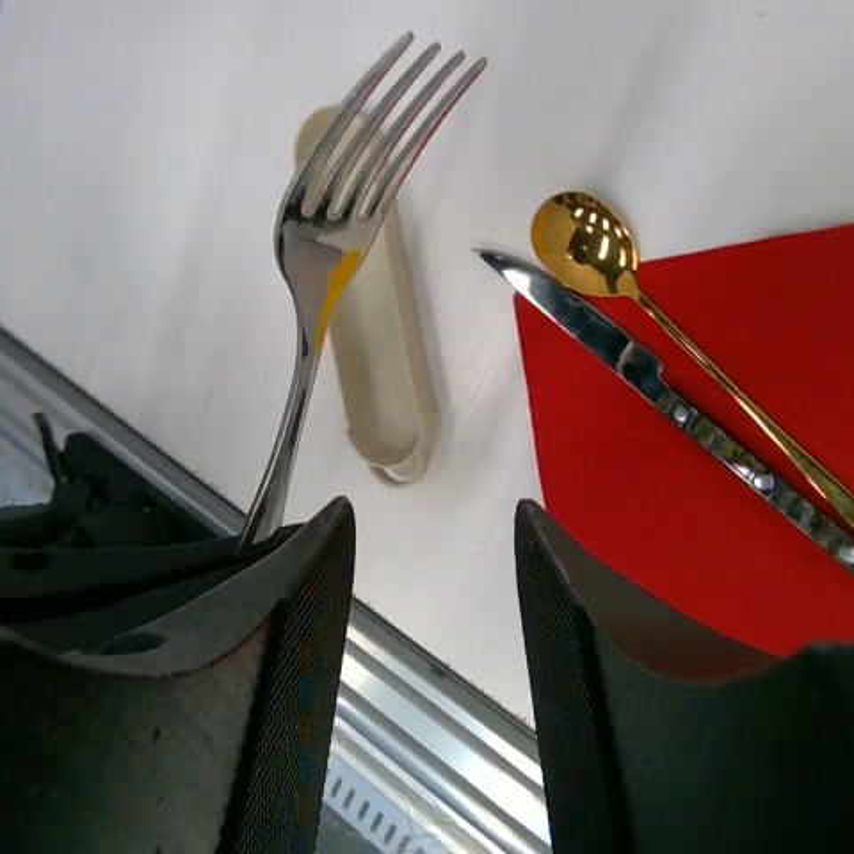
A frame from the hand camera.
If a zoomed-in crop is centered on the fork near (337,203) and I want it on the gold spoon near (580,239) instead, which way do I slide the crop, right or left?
Right.
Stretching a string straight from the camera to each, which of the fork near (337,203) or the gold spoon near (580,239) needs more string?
The gold spoon.
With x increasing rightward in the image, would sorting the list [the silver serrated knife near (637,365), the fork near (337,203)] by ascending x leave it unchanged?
No.
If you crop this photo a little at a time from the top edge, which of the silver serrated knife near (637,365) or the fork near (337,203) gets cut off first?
The fork.
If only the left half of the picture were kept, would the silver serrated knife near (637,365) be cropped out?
Yes.
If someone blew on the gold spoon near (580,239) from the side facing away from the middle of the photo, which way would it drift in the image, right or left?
Left.
